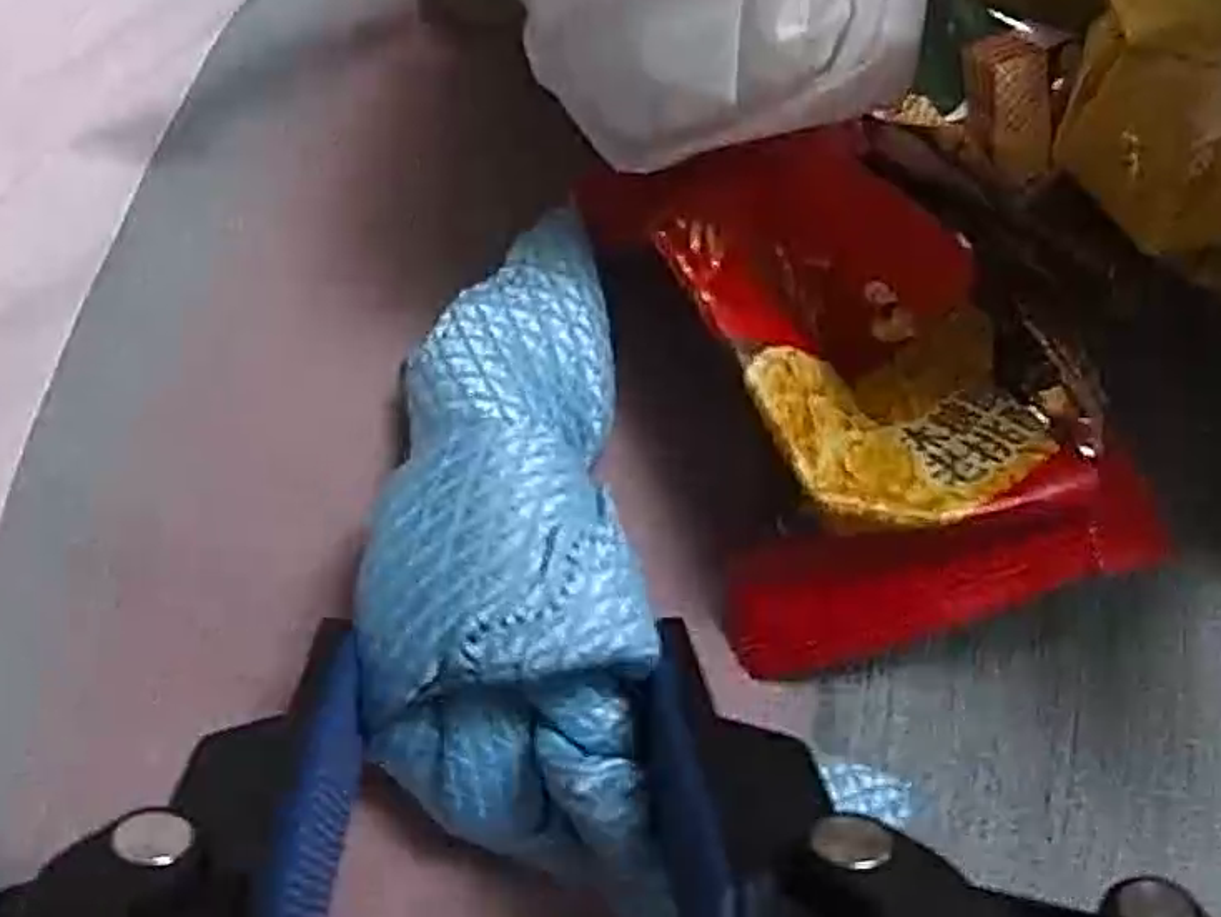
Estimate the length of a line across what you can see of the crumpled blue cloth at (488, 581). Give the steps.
Real span ≈ 3.3 cm
Opposite edges: (356, 592), (639, 569)
Span in the image = √((639 − 356)² + (592 − 569)²) = 284 px
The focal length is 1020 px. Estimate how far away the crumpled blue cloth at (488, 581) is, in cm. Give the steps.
Distance = focal length × real span / span in the image = 1020 × 3.3 / 284 = 11.9 cm
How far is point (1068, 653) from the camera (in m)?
0.148
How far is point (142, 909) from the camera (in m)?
0.069
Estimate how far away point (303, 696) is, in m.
0.104
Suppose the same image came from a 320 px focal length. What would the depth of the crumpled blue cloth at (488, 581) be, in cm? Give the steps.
Distance = focal length × real span / span in the image = 320 × 3.3 / 284 = 3.7 cm
